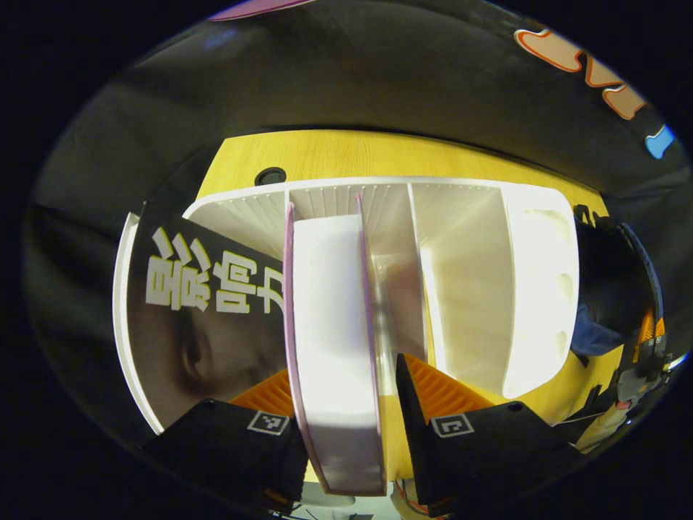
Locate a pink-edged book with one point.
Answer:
(332, 339)

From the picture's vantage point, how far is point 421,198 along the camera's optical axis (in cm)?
16.9

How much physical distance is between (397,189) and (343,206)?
4.1cm

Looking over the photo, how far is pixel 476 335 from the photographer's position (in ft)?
0.684

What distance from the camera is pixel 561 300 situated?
0.153 meters

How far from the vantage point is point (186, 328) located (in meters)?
0.094

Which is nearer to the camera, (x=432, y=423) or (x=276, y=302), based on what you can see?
(x=432, y=423)

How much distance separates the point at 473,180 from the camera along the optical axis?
0.151 metres

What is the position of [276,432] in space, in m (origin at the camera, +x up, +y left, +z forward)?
(-0.066, 0.026, 0.055)

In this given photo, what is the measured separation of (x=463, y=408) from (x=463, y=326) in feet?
0.630

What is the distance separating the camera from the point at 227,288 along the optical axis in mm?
133

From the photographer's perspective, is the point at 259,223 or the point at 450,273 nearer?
the point at 259,223

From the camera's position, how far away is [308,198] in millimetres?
146

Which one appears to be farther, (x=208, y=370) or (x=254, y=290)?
(x=254, y=290)

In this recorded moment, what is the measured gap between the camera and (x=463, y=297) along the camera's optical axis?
239 millimetres

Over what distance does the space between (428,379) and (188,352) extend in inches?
4.99

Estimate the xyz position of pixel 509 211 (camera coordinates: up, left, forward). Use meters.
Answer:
(0.047, -0.131, 0.151)

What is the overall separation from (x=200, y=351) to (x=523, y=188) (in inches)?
10.95
